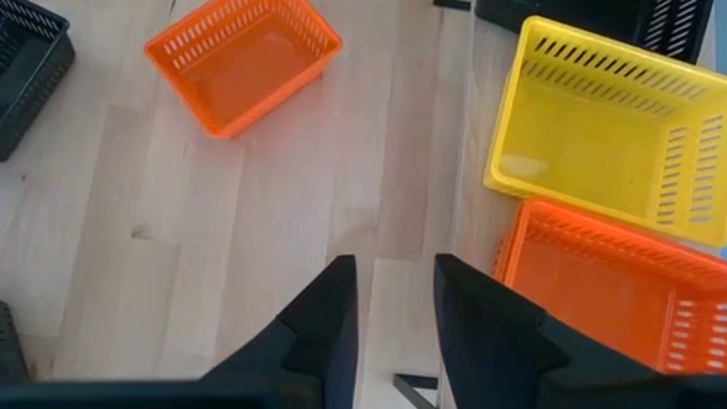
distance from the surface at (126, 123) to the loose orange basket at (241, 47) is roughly 0.142 m
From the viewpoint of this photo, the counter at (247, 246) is 0.455 m away.
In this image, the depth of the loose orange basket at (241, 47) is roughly 0.493 m.
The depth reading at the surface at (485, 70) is 0.354 m.
